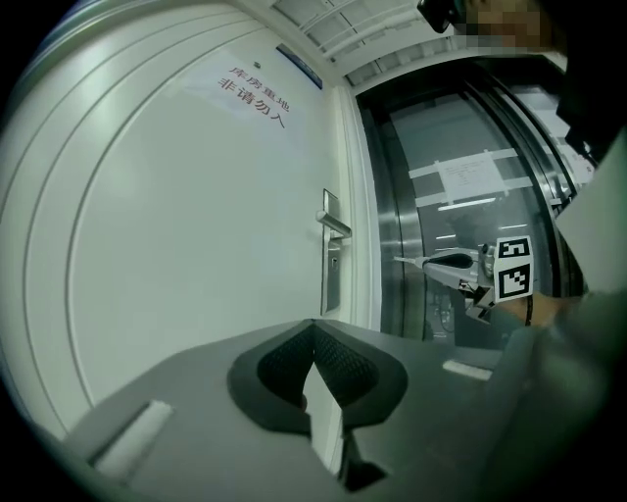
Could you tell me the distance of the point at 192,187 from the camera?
6.29 inches

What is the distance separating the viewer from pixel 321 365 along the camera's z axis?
0.088 m

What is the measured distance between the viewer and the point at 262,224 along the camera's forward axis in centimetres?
24.2

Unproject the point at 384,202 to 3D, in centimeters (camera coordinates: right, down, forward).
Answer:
(34.0, -22.0, 64.8)

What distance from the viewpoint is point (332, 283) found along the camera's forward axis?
36.7 centimetres

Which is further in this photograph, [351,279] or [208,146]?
[351,279]

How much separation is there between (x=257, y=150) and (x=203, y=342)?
327 millimetres

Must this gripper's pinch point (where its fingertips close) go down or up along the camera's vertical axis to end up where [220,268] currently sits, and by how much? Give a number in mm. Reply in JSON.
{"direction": "up", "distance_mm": 26}

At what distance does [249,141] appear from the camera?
22.7cm

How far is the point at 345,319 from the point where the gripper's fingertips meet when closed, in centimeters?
31.7

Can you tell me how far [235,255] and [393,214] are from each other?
68.6 cm

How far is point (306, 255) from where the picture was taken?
1.034ft

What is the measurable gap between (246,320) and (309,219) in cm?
24.0

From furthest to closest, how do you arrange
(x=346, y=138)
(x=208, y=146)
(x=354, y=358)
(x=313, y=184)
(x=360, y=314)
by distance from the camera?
(x=346, y=138) > (x=360, y=314) > (x=313, y=184) > (x=208, y=146) > (x=354, y=358)

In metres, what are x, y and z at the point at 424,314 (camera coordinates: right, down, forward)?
(0.513, 0.303, 0.552)

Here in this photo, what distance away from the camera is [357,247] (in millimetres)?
429

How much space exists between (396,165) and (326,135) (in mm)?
537

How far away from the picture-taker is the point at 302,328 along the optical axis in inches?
3.62

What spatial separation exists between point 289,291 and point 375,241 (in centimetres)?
40.9

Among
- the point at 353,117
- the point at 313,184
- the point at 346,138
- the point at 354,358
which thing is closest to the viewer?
the point at 354,358

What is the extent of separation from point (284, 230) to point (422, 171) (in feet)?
2.743

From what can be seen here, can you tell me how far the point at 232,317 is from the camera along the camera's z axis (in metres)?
0.188

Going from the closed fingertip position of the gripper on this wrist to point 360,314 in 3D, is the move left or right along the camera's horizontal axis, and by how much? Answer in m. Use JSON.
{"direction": "right", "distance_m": 0.128}

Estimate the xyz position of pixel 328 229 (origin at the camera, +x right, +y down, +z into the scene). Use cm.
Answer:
(3.9, -4.8, 37.5)

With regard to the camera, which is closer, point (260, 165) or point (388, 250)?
point (260, 165)

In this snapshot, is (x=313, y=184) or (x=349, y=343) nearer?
(x=349, y=343)

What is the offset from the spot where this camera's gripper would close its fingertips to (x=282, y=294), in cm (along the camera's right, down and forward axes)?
(-6.4, 3.1, 14.9)
